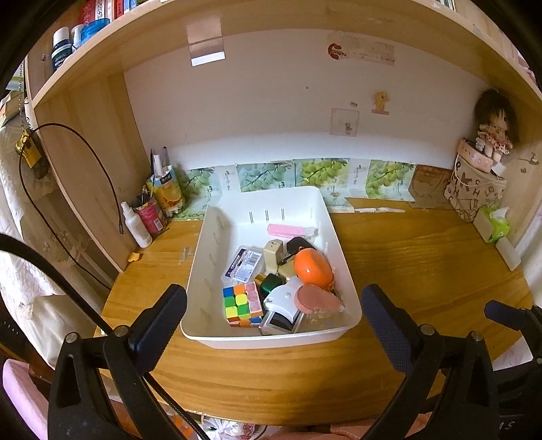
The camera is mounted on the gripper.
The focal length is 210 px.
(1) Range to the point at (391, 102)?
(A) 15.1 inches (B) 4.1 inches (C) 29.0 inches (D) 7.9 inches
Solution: A
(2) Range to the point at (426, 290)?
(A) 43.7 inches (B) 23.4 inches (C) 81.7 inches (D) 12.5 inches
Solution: D
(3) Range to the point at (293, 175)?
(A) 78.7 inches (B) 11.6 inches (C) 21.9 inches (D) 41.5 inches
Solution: C
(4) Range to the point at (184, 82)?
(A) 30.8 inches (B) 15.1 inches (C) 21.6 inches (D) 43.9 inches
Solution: B
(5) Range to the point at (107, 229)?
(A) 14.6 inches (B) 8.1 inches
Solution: A
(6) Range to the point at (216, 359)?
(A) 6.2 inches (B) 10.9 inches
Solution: B
